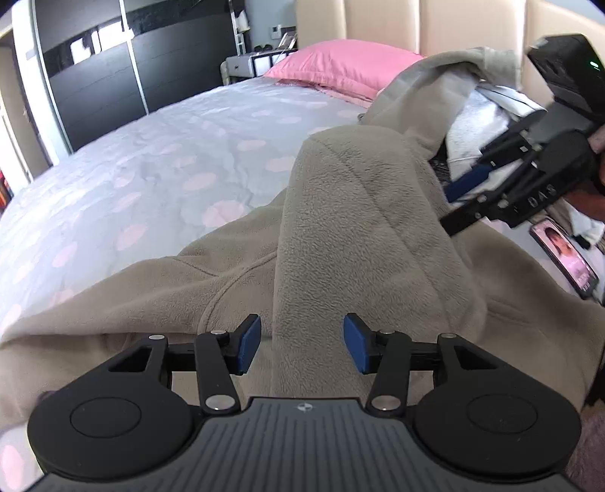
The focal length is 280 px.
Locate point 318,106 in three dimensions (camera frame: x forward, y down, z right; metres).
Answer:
(0.825, -0.470, 0.047)

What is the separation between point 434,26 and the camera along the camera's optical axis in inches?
30.25

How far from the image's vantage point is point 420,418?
0.170 feet

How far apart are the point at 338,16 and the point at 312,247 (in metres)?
1.55

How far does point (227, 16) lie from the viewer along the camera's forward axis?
169.1 centimetres

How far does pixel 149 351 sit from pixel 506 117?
574mm

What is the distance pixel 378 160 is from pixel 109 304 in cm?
28.4

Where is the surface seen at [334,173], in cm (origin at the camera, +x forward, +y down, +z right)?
(15.9, -4.5, 1.7)

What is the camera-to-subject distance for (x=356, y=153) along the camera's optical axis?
0.16 m

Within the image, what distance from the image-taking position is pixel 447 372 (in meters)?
0.07

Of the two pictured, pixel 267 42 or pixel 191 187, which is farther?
pixel 267 42

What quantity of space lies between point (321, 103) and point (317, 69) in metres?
0.24

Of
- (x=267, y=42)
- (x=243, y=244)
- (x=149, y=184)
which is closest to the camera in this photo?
(x=243, y=244)

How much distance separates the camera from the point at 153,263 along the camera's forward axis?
27.9 centimetres

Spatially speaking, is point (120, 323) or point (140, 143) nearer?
point (120, 323)

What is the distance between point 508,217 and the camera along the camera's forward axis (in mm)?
149

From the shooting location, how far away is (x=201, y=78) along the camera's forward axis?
1.92 m

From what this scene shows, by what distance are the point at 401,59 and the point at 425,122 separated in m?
0.63

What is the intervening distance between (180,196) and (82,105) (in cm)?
205.2

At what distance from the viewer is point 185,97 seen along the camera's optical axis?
1.94 meters

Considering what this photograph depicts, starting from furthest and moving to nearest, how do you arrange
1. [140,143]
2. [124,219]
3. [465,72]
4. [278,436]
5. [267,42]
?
[267,42] > [140,143] > [124,219] > [465,72] > [278,436]

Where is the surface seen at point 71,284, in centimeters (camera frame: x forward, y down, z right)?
(34.7, 5.4, -38.6)

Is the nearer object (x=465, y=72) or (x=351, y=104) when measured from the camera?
(x=465, y=72)
